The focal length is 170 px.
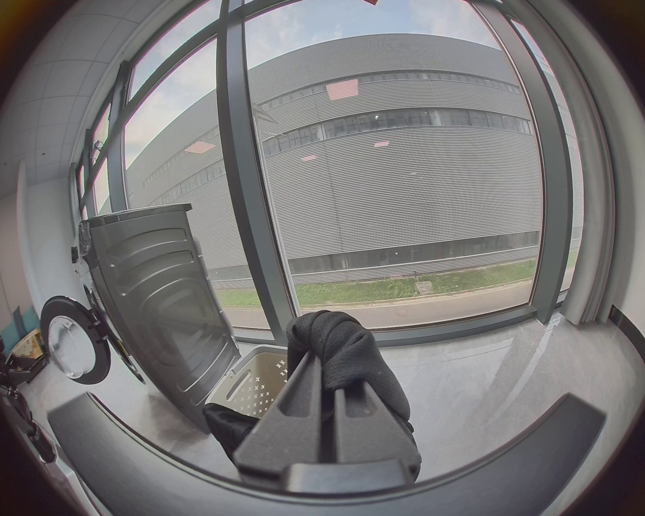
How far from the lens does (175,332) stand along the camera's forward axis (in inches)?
17.50

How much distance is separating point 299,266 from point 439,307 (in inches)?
28.89

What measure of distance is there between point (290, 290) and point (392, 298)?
0.515 metres

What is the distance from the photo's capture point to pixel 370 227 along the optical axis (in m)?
0.718

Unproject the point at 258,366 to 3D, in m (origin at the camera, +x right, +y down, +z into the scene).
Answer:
(-0.197, 0.334, 0.468)

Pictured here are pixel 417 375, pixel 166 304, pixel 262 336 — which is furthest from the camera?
pixel 262 336

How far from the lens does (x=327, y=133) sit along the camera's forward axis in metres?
0.620

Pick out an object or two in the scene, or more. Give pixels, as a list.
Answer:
- bunched dark garment (343, 350)

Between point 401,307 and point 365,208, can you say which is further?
point 401,307

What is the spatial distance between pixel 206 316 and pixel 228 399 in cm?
34.6

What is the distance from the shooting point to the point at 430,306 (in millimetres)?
772

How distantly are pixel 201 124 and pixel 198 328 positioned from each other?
101.3 cm

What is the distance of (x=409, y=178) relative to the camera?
24.55 inches

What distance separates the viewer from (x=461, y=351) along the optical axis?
633 millimetres

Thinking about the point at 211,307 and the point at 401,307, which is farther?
the point at 401,307

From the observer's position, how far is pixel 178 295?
19.04 inches

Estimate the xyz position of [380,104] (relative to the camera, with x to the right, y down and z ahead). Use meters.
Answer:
(0.233, -0.614, 0.538)

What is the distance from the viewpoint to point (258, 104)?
60.7cm
